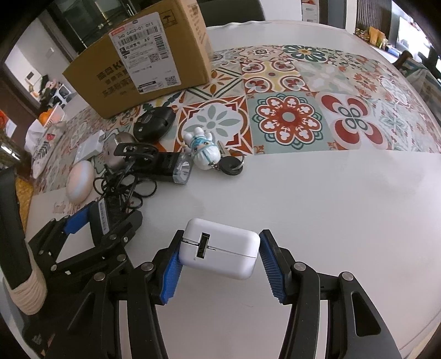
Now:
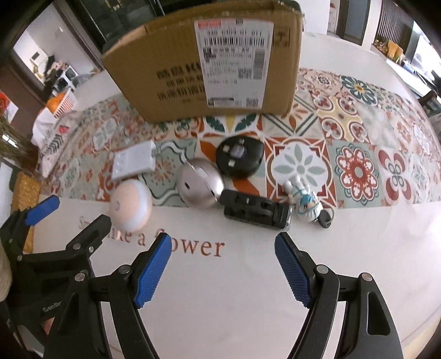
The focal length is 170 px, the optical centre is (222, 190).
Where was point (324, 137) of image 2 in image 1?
[245, 93]
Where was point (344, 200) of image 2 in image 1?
[264, 145]
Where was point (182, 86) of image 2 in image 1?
[115, 81]
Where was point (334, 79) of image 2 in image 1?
[274, 49]
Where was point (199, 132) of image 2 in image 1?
[135, 116]
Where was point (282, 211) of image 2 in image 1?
[171, 158]
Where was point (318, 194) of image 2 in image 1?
[228, 143]
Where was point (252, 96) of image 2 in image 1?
[168, 75]
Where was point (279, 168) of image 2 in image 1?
[189, 128]
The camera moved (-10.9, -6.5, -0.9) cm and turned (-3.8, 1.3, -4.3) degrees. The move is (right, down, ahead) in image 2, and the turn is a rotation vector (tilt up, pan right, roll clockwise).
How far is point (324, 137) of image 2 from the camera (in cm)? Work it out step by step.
Same point in image 1: (245, 93)
Lens distortion: too large to triangulate
Depth ≈ 20.2 cm
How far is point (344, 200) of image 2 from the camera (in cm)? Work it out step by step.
Same point in image 1: (264, 145)
Lens distortion: too large to triangulate
Depth ≈ 17.2 cm
